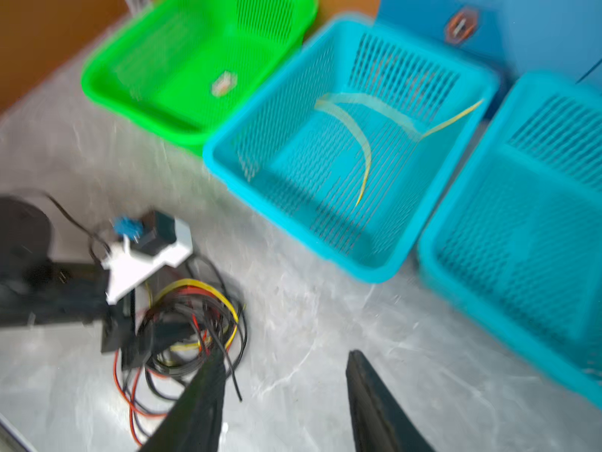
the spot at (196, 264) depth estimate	0.36 m
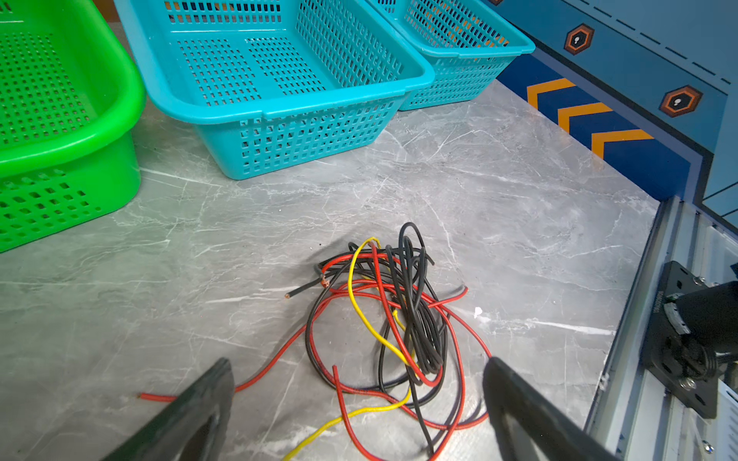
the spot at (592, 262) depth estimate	0.34 m
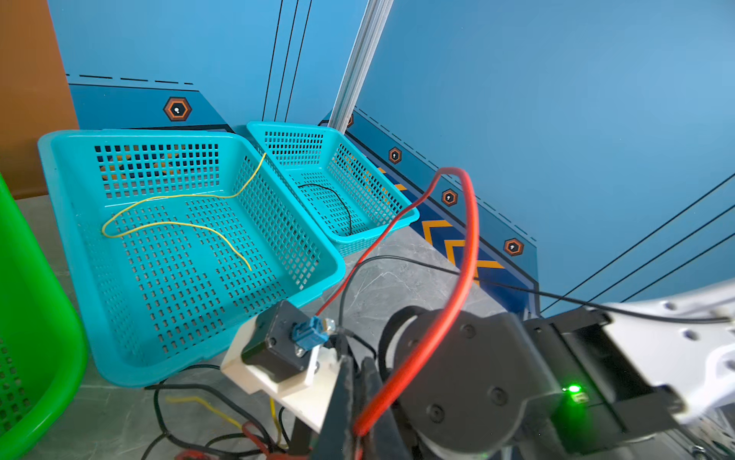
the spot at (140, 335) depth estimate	0.31 m
